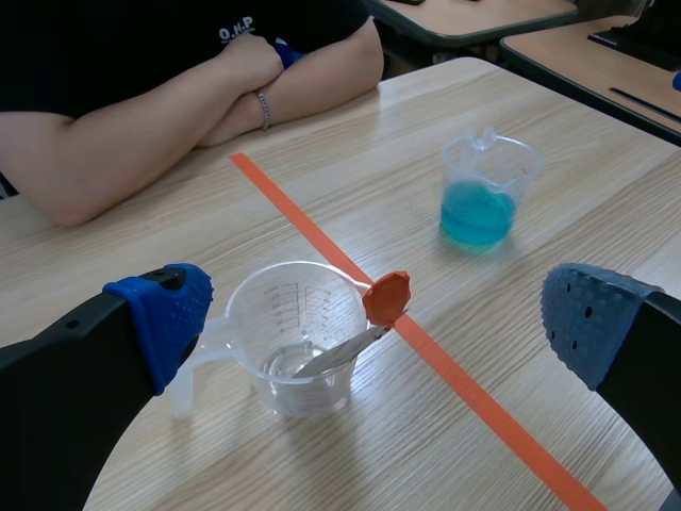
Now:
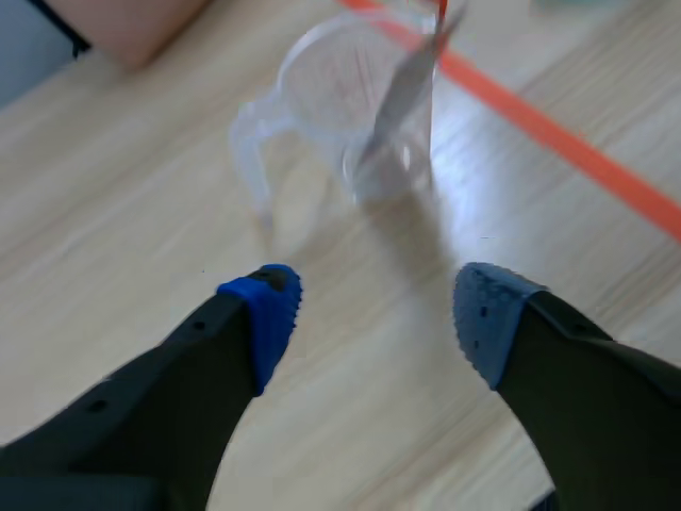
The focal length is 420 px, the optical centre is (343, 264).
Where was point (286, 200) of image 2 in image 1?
[206, 403]
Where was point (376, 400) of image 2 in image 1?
out of view
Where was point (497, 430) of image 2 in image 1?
out of view
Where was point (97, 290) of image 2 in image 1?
out of view
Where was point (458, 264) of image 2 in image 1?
[370, 496]
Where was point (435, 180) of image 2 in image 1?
[353, 404]
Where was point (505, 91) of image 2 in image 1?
[415, 324]
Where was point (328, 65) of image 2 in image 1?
[264, 268]
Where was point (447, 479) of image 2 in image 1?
out of view
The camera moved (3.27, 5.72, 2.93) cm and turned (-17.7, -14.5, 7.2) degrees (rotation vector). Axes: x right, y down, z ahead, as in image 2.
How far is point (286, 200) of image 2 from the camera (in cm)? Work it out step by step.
Same point in image 1: (206, 403)
Lens distortion: small
Corrected for the turn = (206, 403) rotated by (17.7, 14.5, -7.2) degrees = (330, 273)
Parallax in y = 273 - 200 = 73 px
Pixels from centre = 273 - 264 = 9 px
Depth = (focal length * move down - pixels from centre * move ahead) / parallax = (420 * 5.72 - 9 * 2.93) / 73 = (2402.4 - 26.37) / 73 = 2376.03 / 73 = 32.5 cm
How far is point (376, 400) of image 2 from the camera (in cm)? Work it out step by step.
Same point in image 1: out of view, so can't triangulate
Depth by eye ~ 24.6 cm
